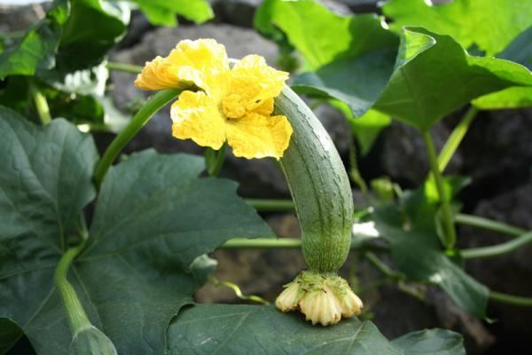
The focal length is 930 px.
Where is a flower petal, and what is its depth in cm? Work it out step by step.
Position in the image: (185, 67)
Edges: (135, 81), (226, 55)
Size in the image = sqrt((226 - 135)^2 + (81 - 55)^2) = 95 px
Actual size: about 7.5 cm
Depth = focal length * actual size / size in the image = 930 * 7.5 / 95 = 73.4 cm
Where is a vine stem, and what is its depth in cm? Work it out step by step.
Position in the image: (441, 193)
Edges: (426, 130), (451, 248)
Size in the image = sqrt((451 - 426)^2 + (248 - 130)^2) = 121 px
Actual size: about 14.1 cm
Depth = focal length * actual size / size in the image = 930 * 14.1 / 121 = 108.4 cm
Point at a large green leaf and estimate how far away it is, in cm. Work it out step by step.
Position in the image: (427, 246)
Edges: (394, 203), (481, 317)
Size in the image = sqrt((481 - 394)^2 + (317 - 203)^2) = 143 px
Actual size: about 16.1 cm
Depth = focal length * actual size / size in the image = 930 * 16.1 / 143 = 104.7 cm
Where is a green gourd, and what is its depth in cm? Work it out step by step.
Position in the image: (316, 186)
Edges: (290, 89), (334, 272)
Size in the image = sqrt((334 - 290)^2 + (272 - 89)^2) = 188 px
Actual size: about 15.0 cm
Depth = focal length * actual size / size in the image = 930 * 15.0 / 188 = 74.2 cm
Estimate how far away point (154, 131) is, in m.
1.404
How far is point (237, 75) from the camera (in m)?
0.735
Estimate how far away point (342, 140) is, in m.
1.502
